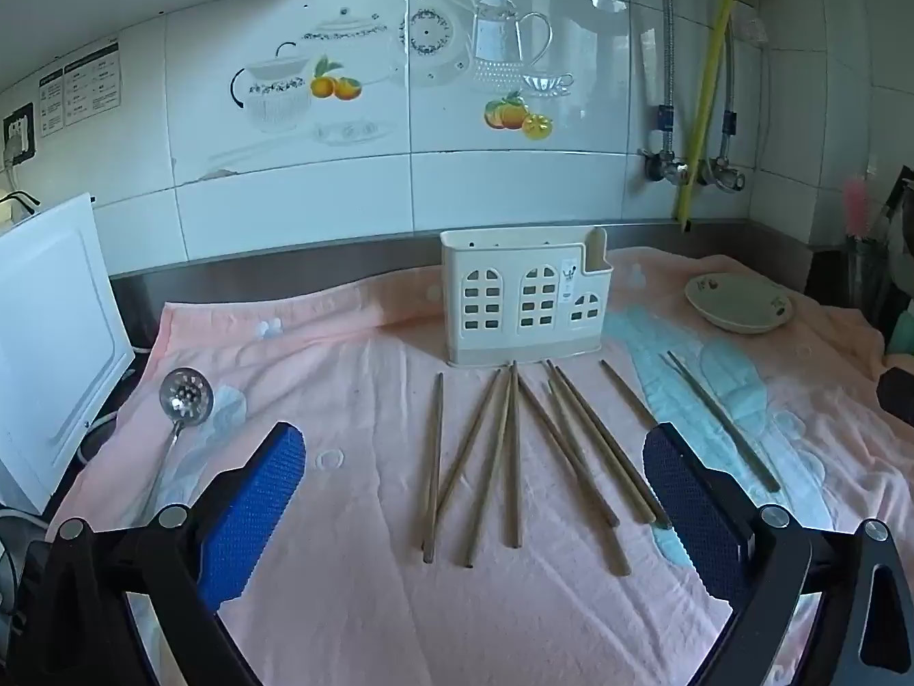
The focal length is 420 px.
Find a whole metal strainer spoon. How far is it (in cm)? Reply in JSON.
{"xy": [183, 392], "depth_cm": 36.2}
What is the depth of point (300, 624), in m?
0.198
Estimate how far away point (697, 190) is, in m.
0.650
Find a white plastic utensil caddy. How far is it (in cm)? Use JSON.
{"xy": [524, 294], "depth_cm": 44.5}
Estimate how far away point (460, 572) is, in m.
0.248
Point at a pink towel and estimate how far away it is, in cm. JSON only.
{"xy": [384, 651], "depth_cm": 19.0}
